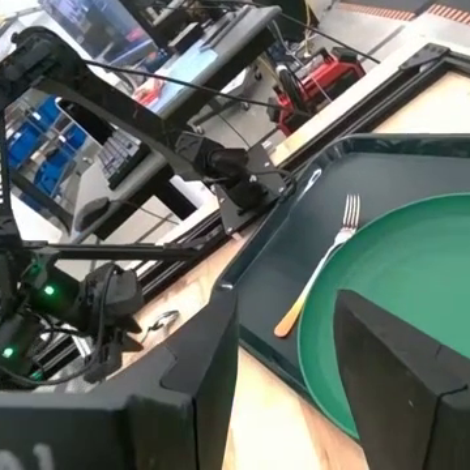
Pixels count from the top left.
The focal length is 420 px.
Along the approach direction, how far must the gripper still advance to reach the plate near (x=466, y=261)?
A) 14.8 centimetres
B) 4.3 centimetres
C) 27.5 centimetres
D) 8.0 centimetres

C

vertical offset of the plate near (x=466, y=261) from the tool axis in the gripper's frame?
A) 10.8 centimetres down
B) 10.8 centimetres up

A

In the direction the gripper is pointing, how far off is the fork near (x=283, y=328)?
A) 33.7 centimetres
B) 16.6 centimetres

A

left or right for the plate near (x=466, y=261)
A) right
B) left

A

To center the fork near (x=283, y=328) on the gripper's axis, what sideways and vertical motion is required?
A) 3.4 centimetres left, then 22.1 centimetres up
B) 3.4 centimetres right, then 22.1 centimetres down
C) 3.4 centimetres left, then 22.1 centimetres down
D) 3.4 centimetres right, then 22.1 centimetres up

B

